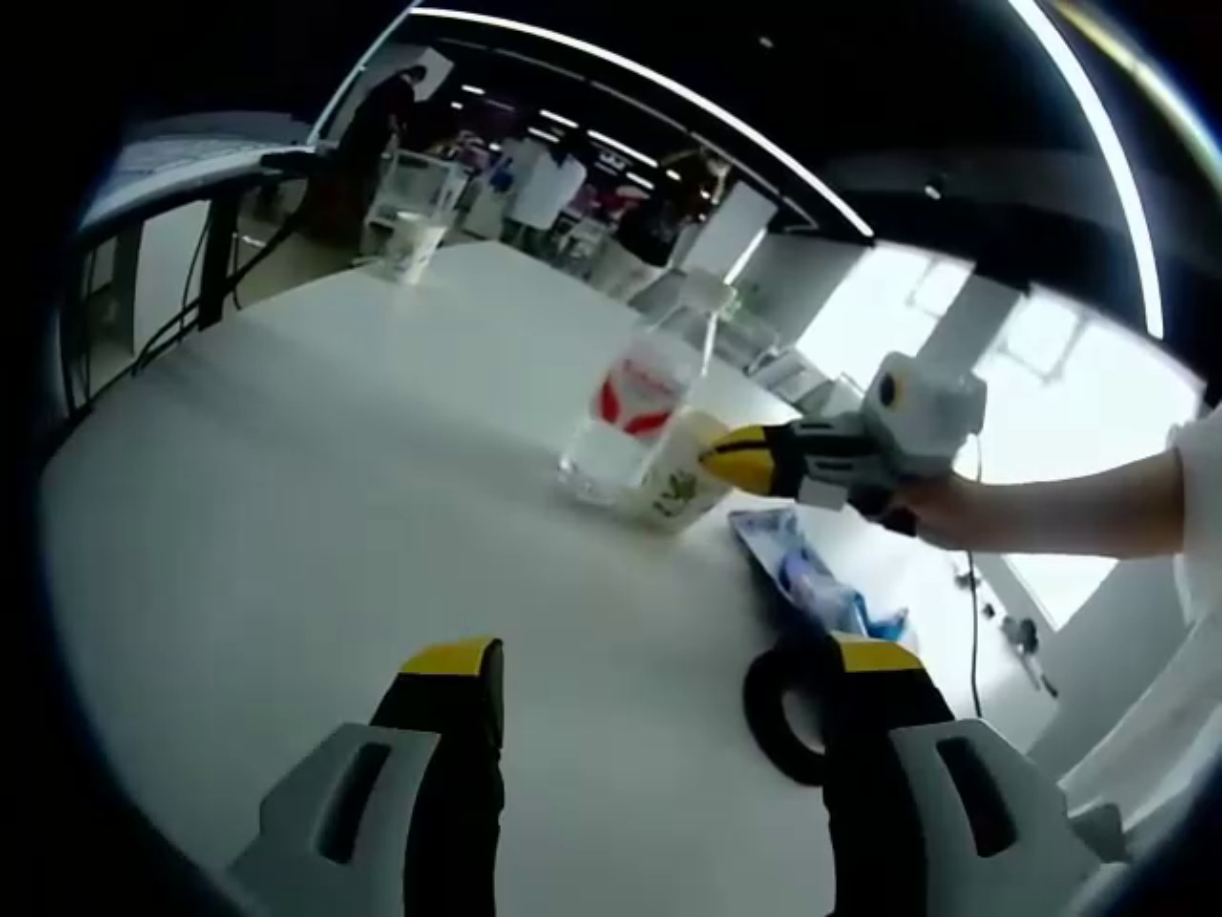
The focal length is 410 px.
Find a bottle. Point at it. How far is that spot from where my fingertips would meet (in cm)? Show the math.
Where the fingertips would meet: pixel (640, 626), depth ≈ 12.4 cm
Bottle: pixel (642, 390), depth ≈ 24.4 cm
Forward = object depth - fingertip depth = 24.4 - 12.4 = 12.0 cm
Right of the fingertips ≈ -0.1 cm
Down from the fingertips ≈ -9.9 cm
Total distance = sqrt(forward^2 + right^2 + down^2) = sqrt(12.0^2 + (-0.1)^2 + (-9.9)^2) = 15.6 cm
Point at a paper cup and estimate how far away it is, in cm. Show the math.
Pixel: (676, 491)
Edges: (660, 529), (719, 421)
Apparent span = sqrt((719 - 660)^2 + (529 - 421)^2) = 123 px
Real span ≈ 9.6 cm
Depth = focal length * real span / apparent span = 410 * 9.6 / 123 = 32.0 cm
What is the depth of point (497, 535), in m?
0.219
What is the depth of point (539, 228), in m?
2.420
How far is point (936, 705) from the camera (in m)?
0.063
